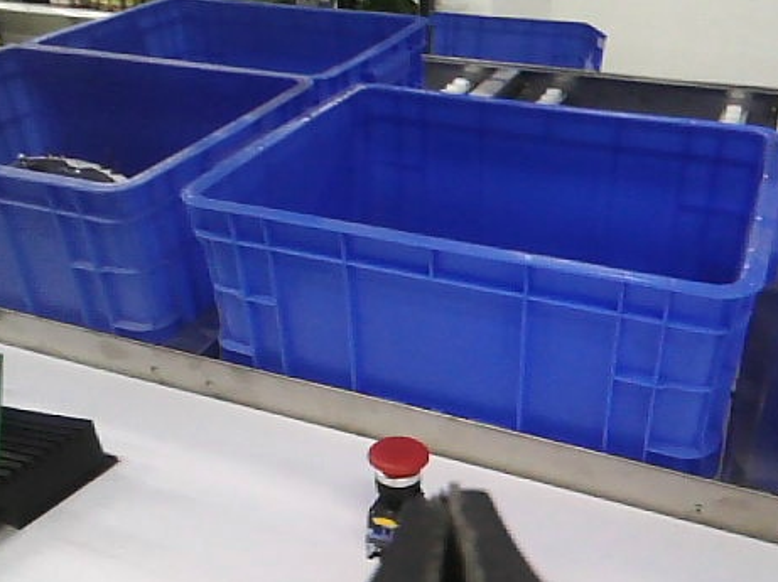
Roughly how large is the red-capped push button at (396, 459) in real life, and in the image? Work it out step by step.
Physical size ~ 3.6 cm
Edges: (368, 459), (427, 459)
Apparent size = 427 - 368 = 59 px
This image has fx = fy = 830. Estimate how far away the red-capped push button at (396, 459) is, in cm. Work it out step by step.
Distance = focal length * physical size / apparent size = 830 * 3.6 / 59 = 50.6 cm
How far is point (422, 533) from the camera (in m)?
0.099
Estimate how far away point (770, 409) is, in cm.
64.1
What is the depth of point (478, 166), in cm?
85.7
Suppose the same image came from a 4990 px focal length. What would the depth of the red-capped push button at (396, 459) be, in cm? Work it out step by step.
Distance = focal length * physical size / apparent size = 4990 * 3.6 / 59 = 304.5 cm
